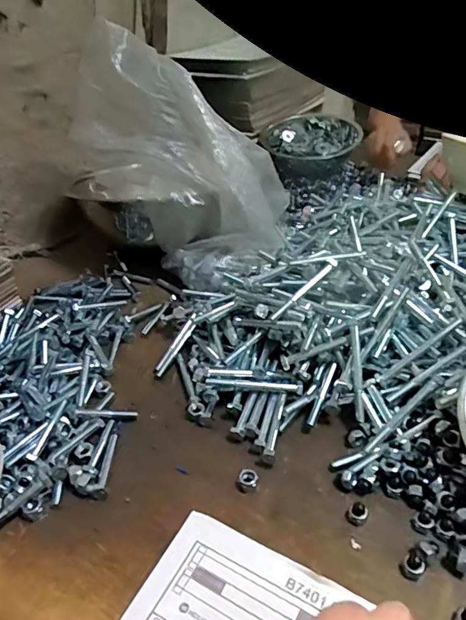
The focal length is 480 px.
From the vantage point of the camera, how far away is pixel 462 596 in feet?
1.216

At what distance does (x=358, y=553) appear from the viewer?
40.2 centimetres

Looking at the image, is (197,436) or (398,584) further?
(197,436)

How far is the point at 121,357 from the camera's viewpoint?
62.3 centimetres

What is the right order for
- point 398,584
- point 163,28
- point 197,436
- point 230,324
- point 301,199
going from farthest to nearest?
point 163,28
point 301,199
point 230,324
point 197,436
point 398,584

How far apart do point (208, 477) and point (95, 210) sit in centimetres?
49.3

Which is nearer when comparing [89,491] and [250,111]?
[89,491]

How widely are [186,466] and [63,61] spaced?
79.7 cm

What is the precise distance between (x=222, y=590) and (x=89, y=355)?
309mm

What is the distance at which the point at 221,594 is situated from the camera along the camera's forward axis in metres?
0.371

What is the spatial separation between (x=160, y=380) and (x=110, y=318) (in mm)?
136

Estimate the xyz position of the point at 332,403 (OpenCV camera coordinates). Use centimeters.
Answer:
(10.6, 10.0, 51.4)

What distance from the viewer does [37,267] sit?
2.856ft

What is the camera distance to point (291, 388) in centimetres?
53.2

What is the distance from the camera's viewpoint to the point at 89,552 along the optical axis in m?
0.410

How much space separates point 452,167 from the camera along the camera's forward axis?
0.704 m

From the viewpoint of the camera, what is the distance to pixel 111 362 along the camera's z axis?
60.7cm

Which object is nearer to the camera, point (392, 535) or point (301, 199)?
point (392, 535)

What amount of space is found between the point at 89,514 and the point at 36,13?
82.1 cm

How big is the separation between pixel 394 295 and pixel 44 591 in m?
0.437

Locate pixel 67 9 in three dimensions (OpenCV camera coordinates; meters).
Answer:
(-0.301, -0.548, 0.879)

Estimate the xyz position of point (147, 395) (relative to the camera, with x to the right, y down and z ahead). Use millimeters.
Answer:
(-101, 101, 572)

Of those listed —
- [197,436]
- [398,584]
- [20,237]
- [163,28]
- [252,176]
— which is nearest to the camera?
[398,584]
